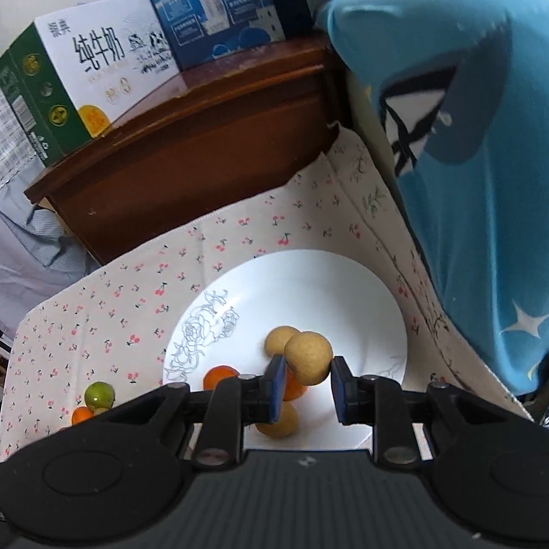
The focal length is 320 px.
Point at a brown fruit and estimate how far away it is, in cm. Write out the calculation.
Position in the image: (309, 354)
Endpoints: (299, 333), (321, 382)
Apparent size = √((321 − 299)² + (382 − 333)²) = 54 px
Actual size ≈ 2.5 cm
Distance from the camera = focal length × actual size / apparent size = 320 × 2.5 / 54 = 14.8 cm
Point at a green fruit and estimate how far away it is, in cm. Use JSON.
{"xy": [99, 395], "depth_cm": 24.9}
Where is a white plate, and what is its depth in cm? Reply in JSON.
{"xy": [323, 292], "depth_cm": 28.0}
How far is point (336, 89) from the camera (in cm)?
31.3
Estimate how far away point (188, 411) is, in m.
0.086
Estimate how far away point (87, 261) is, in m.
0.639
